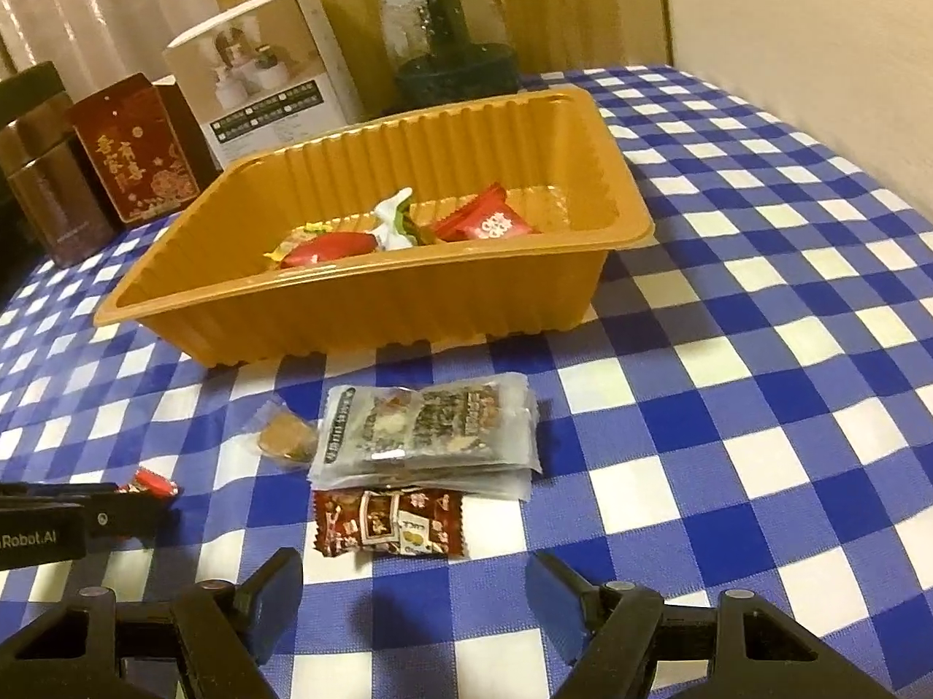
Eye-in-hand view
Q1. Estimate the actual length of the dark brown snack packet at (412, 522).
Options: 0.053 meters | 0.364 meters | 0.100 meters | 0.191 meters
A1. 0.053 meters

Q2. would the dark brown snack packet at (412, 522) be more than 0.0097 meters across
Options: No | Yes
A2. Yes

Q3. farther from camera: the orange tray or the dark brown snack packet at (412, 522)?
Options: the dark brown snack packet | the orange tray
A3. the orange tray

